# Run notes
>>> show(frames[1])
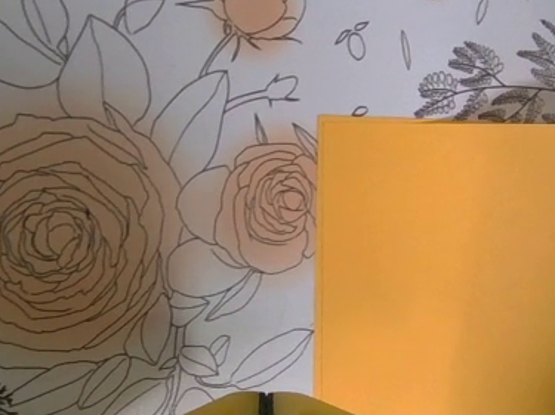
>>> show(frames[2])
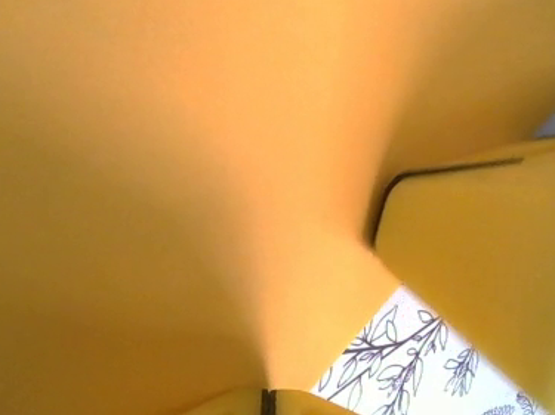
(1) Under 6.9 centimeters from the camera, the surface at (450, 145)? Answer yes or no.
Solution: No.
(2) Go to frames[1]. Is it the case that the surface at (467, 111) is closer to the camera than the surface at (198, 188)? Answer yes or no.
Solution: No.
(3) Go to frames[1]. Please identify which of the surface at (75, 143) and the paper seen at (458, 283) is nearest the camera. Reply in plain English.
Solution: The surface at (75, 143) sits closer.
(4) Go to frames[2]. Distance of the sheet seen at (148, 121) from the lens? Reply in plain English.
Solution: Close to 6.9 centimeters.
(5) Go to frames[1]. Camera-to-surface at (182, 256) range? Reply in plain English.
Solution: It's about 10.3 centimeters away.
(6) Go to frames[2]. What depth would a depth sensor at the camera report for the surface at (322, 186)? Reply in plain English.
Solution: Roughly 9.1 centimeters from the viewpoint.
